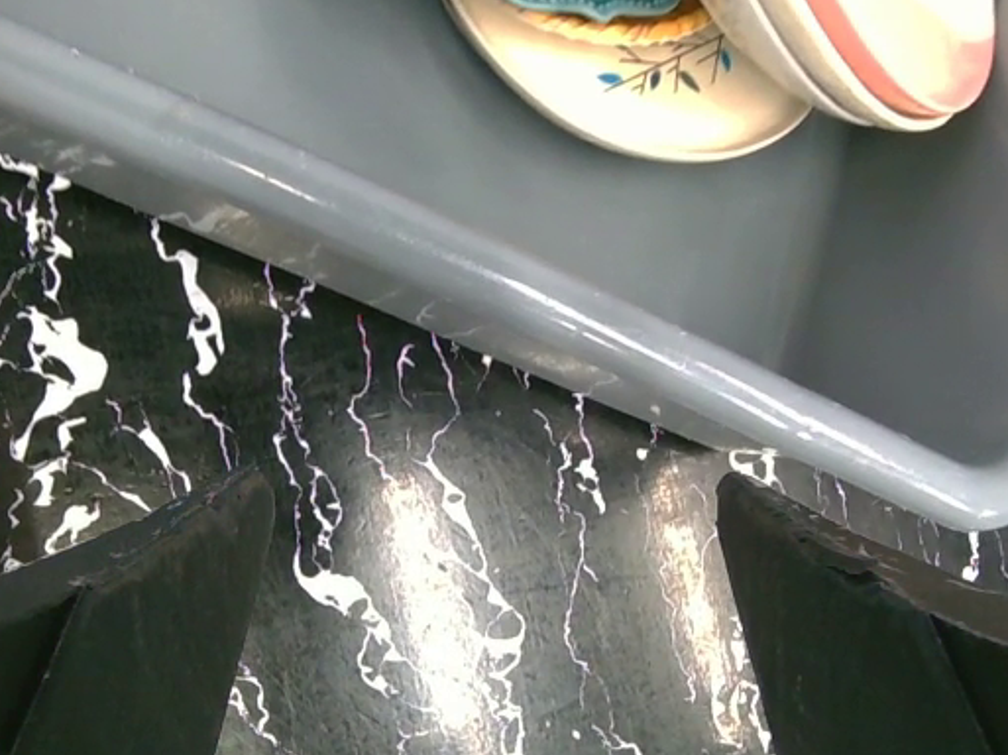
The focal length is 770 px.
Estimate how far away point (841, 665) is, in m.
0.100
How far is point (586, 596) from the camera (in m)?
0.357
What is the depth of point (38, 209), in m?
0.302
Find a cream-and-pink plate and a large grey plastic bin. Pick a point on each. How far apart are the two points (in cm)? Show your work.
Cream-and-pink plate: at (686, 101), depth ~ 35.6 cm
Large grey plastic bin: at (873, 303), depth ~ 36.1 cm
Gap across the image ~ 13.0 cm
Depth gap = 36.1 - 35.6 = 0.5 cm
Total distance = sqrt(gap across the image**2 + depth gap**2) = sqrt(13.0**2 + 0.5**2) = 13.0 cm
